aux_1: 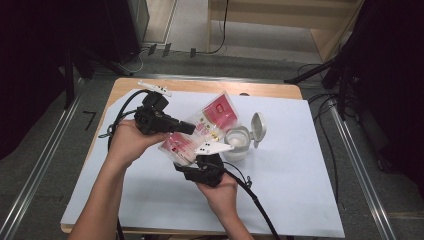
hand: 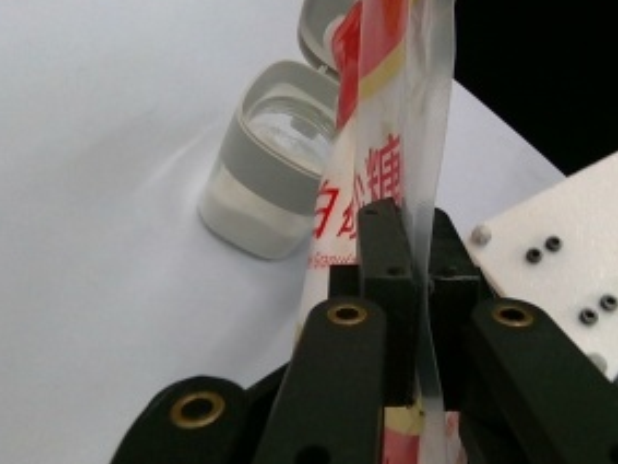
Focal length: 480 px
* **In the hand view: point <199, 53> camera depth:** 39.3 centimetres
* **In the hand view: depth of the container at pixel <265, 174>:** 25.1 centimetres
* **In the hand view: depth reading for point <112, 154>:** 32.3 centimetres
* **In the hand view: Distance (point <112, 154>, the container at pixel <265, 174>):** 13.0 centimetres
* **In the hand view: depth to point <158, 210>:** 31.7 centimetres
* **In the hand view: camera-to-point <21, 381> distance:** 24.6 centimetres
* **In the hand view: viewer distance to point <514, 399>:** 5.8 centimetres
